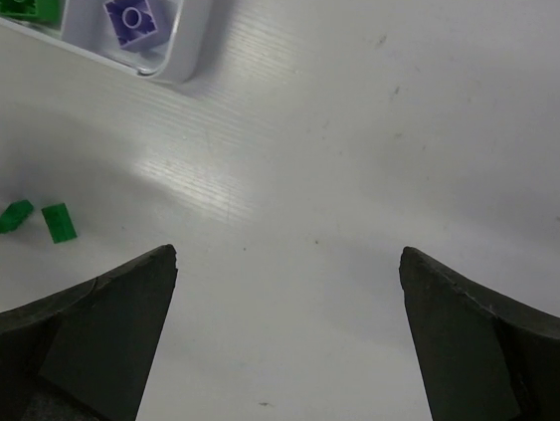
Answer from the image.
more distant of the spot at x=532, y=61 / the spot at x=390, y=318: The spot at x=390, y=318
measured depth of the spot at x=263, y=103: 28.8cm
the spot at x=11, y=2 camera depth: 28.8cm
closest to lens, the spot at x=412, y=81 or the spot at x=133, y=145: The spot at x=412, y=81
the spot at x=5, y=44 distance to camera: 32.0cm
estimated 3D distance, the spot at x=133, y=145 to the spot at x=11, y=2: 12.8cm
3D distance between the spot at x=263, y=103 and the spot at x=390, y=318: 19.3cm
